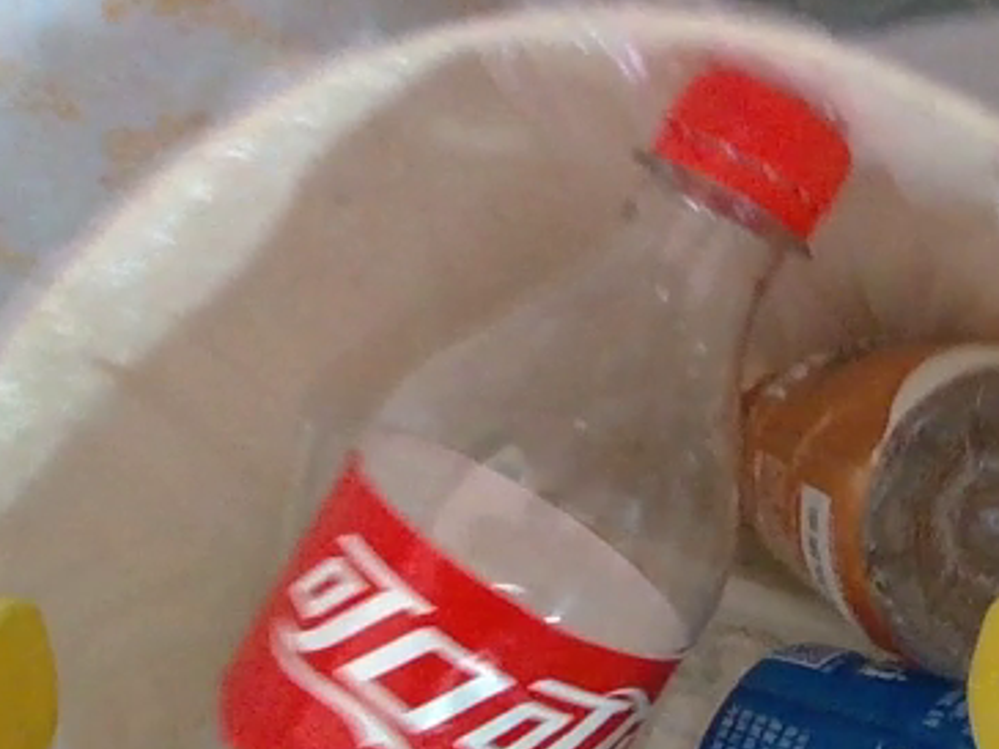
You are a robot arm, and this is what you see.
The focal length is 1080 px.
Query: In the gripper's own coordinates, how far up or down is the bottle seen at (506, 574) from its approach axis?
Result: down: 1.3 inches
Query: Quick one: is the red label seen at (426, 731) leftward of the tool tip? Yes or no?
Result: yes
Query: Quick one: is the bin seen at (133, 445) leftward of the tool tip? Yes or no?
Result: yes
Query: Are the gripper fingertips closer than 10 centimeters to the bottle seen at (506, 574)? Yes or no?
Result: yes
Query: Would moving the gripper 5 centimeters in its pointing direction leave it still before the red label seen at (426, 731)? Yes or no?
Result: no
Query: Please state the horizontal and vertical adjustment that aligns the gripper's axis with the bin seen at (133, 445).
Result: left: 3.5 inches, down: 3.2 inches
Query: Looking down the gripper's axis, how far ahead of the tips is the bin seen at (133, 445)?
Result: 5.4 inches
